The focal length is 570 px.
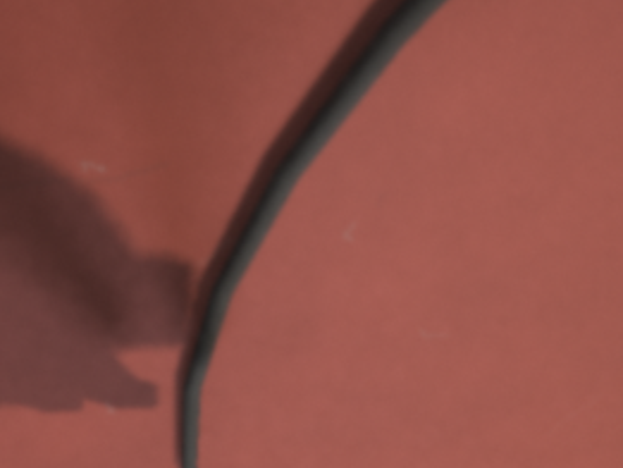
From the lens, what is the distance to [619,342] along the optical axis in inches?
4.59

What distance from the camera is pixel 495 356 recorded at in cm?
11.5

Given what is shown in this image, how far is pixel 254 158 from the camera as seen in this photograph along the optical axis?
8.2 cm

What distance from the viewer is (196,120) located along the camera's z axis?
0.254 feet

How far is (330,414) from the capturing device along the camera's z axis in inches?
4.77

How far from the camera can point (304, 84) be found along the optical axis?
77 mm

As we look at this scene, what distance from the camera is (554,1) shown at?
2.97 inches

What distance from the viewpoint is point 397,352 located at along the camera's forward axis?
11.1cm

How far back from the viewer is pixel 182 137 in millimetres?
79
